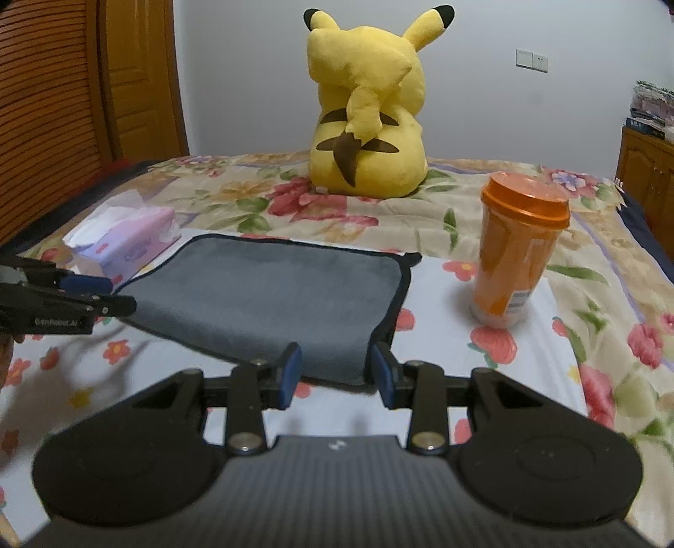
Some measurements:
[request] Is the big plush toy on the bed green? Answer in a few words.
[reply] No, it's yellow.
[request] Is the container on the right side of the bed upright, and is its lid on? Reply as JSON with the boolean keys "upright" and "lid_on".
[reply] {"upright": true, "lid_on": true}
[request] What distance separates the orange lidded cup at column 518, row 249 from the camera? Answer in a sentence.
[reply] The z-distance from the camera to the orange lidded cup at column 518, row 249 is 22.1 cm.
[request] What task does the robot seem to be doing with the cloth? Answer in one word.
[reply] Folding
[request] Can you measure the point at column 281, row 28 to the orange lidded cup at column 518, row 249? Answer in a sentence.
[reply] The direct distance between the point at column 281, row 28 and the orange lidded cup at column 518, row 249 works out to 168.0 cm.
